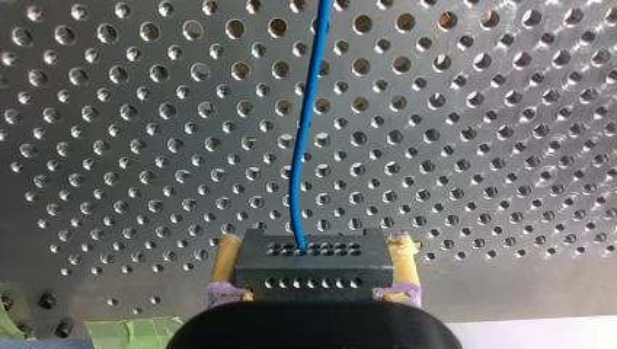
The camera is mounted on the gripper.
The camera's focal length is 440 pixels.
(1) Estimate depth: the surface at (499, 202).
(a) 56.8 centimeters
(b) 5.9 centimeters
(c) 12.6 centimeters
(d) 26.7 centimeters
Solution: d
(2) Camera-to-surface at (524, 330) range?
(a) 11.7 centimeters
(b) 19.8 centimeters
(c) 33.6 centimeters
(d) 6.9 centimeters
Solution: c
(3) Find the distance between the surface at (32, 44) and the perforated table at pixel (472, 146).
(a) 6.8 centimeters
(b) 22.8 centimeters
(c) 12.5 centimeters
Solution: b
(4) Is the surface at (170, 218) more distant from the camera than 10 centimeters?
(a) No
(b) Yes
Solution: b
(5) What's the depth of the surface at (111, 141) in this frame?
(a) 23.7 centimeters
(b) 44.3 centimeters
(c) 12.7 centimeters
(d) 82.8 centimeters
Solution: a
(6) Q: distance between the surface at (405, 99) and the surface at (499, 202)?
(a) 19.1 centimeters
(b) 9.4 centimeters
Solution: b
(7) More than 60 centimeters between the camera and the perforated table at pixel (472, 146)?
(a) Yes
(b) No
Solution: b
